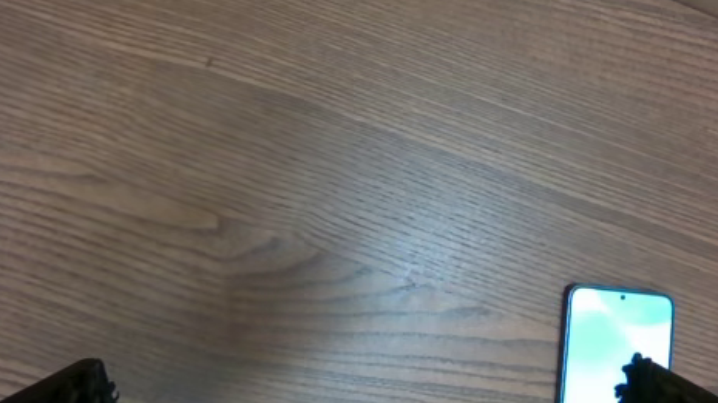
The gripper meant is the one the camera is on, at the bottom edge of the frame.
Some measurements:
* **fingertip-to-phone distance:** 0.299 m.
